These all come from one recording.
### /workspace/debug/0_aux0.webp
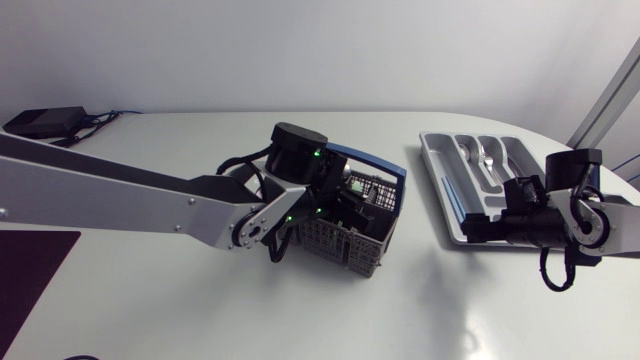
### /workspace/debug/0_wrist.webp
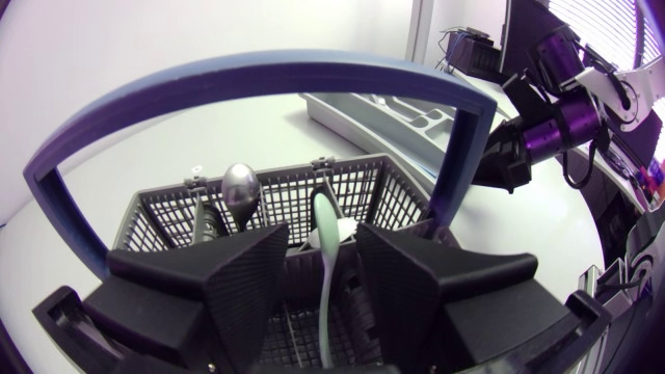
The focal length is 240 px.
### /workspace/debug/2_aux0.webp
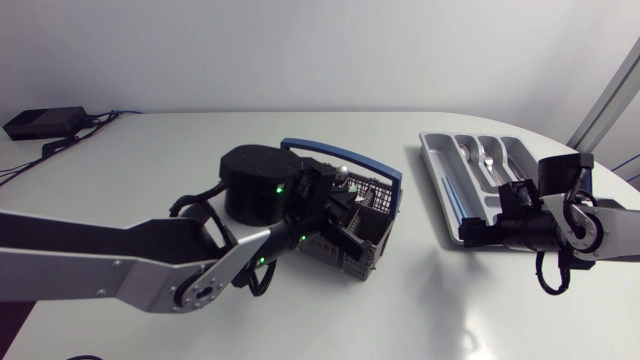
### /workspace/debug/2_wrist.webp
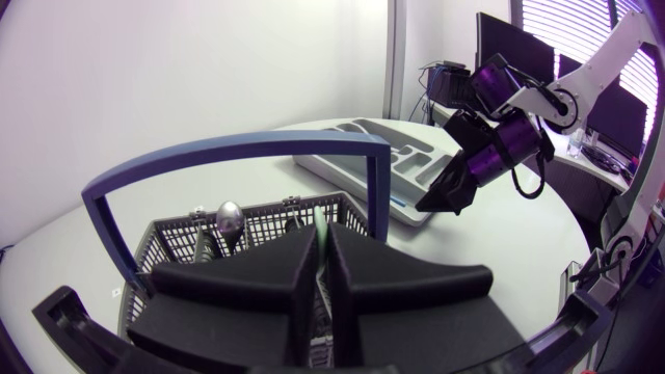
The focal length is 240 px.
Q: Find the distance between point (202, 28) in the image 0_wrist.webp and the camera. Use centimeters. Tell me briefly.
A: 44.7 centimeters from the camera.
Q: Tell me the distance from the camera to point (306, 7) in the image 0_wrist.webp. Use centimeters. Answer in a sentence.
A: It's 60.9 centimeters away.
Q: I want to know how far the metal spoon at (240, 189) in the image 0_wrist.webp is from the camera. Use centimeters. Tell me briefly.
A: 16.8 centimeters.
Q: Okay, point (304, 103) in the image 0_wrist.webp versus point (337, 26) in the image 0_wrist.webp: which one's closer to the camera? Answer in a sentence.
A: Point (304, 103) in the image 0_wrist.webp sits closer.
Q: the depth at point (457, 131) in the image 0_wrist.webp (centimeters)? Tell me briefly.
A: About 10.2 centimeters.
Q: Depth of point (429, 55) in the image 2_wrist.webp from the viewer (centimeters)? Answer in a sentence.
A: The depth is 158.0 centimeters.
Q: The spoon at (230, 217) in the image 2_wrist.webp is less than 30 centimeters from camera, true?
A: yep
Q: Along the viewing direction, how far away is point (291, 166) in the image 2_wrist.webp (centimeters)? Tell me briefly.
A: About 54.9 centimeters.
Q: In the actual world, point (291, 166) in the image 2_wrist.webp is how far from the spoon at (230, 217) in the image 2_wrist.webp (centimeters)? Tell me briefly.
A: Roughly 34.2 centimeters in a straight line.
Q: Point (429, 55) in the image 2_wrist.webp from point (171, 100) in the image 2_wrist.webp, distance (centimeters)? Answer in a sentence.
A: That's roughly 179.4 centimeters.
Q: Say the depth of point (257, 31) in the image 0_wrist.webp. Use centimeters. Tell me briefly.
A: Maybe 55.7 centimeters.
